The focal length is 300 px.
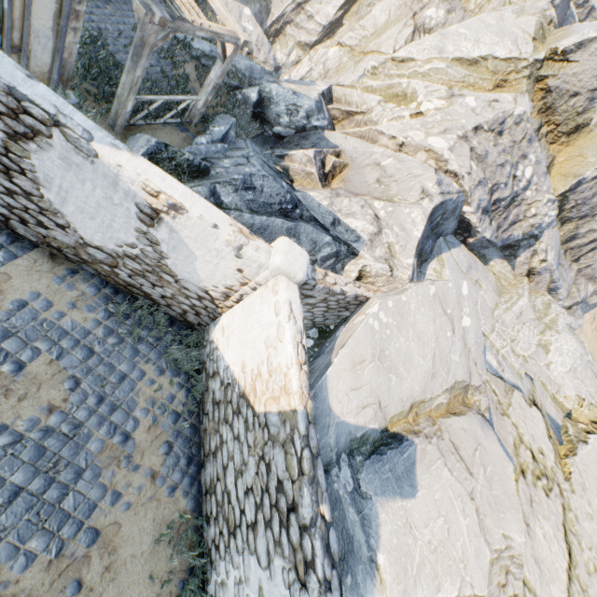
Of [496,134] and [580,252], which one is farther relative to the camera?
[580,252]

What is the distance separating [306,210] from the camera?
854 cm

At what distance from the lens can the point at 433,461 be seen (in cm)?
530

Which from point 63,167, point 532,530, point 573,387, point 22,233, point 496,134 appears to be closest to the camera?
point 63,167

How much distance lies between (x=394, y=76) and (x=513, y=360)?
59.1ft

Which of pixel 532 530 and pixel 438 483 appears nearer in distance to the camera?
pixel 438 483

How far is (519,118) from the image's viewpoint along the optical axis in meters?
12.2

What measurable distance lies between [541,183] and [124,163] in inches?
696

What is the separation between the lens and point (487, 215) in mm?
13266

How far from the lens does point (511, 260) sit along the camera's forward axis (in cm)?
1673

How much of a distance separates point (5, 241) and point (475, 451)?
944 cm

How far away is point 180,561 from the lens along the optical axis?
199 inches

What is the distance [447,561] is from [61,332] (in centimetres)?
703

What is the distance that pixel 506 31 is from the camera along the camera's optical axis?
16875mm

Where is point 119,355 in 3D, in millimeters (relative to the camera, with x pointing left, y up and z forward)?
(3408, -1095, 5695)

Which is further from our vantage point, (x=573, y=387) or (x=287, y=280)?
(x=573, y=387)

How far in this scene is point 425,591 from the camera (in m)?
3.87

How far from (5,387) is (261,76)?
14.4 m

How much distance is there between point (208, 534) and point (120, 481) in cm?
181

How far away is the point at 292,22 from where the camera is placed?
2555 centimetres

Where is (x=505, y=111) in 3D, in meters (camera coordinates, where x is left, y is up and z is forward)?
(-8.19, 7.42, 11.84)

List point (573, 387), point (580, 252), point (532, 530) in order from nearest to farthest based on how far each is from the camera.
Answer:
point (532, 530) → point (573, 387) → point (580, 252)

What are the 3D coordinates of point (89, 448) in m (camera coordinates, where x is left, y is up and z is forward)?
(3.41, -2.44, 4.86)
